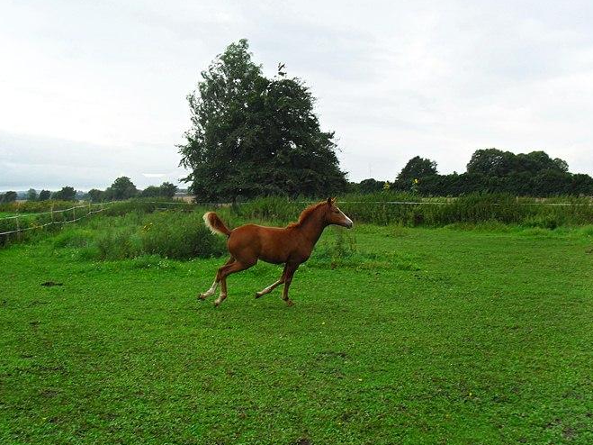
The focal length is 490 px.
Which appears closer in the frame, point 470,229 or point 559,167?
point 470,229

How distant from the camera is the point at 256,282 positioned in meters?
8.57

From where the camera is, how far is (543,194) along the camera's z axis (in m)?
30.7

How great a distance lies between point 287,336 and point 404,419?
6.80ft

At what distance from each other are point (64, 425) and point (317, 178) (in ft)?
91.6

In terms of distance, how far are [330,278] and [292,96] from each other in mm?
25521

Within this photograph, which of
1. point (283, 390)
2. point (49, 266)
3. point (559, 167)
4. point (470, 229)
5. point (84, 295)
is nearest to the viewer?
point (283, 390)

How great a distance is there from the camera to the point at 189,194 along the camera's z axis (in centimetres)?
3602

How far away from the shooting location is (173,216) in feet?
58.4

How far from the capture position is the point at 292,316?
6197mm

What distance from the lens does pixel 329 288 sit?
799cm

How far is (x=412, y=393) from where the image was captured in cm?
389

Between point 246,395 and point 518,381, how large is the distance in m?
2.29

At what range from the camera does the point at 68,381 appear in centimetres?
407

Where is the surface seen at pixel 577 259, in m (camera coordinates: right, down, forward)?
(6.29, 0.84, 11.22)

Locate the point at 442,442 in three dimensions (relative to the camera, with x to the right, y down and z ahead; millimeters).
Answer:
(933, 1409, 3174)

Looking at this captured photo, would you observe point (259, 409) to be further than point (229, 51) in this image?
No

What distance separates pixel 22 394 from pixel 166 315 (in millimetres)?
2434

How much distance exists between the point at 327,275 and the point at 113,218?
50.1 feet

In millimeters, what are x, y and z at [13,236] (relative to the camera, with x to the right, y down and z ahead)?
(-8049, 396, 13864)

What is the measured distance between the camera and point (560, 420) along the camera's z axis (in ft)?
11.5

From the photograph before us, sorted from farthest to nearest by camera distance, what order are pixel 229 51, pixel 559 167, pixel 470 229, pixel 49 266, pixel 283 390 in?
pixel 559 167 > pixel 229 51 > pixel 470 229 > pixel 49 266 > pixel 283 390

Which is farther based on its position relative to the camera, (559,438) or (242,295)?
(242,295)
